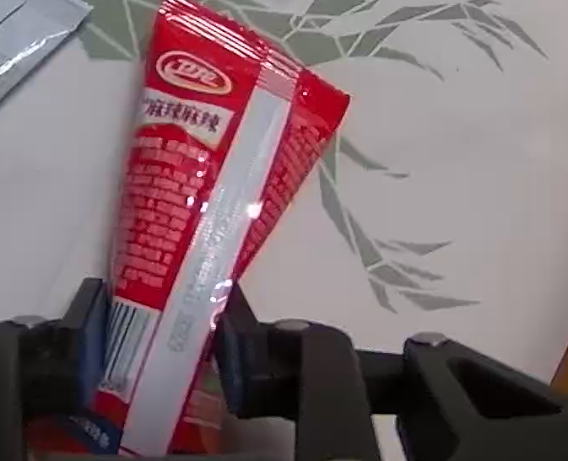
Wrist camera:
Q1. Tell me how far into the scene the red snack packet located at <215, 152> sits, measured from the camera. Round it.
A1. 14 cm

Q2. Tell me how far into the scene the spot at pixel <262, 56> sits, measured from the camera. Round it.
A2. 15 cm

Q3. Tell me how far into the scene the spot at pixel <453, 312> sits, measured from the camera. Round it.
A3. 18 cm

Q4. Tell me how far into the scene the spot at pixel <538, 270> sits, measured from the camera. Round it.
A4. 18 cm

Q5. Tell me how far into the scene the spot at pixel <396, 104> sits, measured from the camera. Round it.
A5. 19 cm

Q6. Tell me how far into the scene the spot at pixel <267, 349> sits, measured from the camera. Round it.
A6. 10 cm

